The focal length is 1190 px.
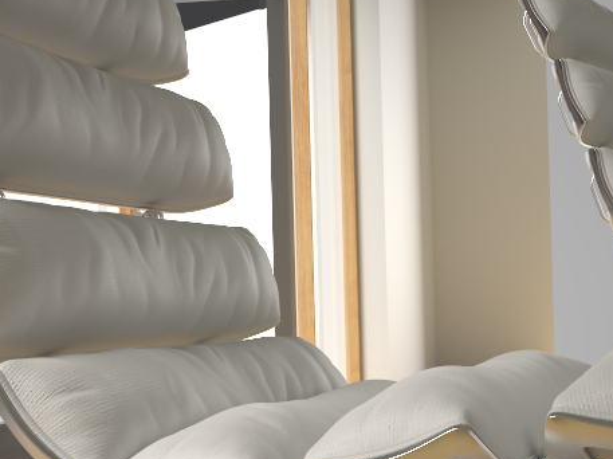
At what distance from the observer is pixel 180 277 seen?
113 centimetres

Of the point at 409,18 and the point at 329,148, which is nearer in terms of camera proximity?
the point at 329,148

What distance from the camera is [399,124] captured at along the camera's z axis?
6052 millimetres

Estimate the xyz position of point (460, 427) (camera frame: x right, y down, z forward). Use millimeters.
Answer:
(95, 122, 724)

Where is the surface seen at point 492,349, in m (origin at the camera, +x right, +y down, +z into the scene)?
(1.17, 0.75, 7.37)

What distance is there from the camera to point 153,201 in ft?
4.24

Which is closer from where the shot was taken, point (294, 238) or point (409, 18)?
point (294, 238)

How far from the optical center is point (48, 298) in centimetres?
93

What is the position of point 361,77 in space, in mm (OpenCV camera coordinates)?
(255, -698, 5501)

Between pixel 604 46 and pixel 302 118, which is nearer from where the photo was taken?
pixel 604 46

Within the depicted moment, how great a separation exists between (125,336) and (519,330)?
646cm

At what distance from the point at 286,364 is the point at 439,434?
1.51ft

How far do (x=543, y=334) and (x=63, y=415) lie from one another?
21.9 feet

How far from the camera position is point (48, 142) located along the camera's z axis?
41.2 inches

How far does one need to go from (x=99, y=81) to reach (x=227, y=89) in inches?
92.1

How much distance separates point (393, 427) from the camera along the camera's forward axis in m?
0.75

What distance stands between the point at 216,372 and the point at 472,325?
6480 mm

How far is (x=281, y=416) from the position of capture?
0.90 m

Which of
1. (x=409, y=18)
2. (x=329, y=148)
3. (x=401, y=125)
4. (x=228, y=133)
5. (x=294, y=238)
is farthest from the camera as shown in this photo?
(x=409, y=18)

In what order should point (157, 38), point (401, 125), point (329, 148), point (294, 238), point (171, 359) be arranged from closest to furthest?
point (171, 359) < point (157, 38) < point (294, 238) < point (329, 148) < point (401, 125)

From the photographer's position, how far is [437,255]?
7479 mm

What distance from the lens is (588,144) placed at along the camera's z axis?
1992 millimetres

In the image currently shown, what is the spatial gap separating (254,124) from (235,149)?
10.0 inches
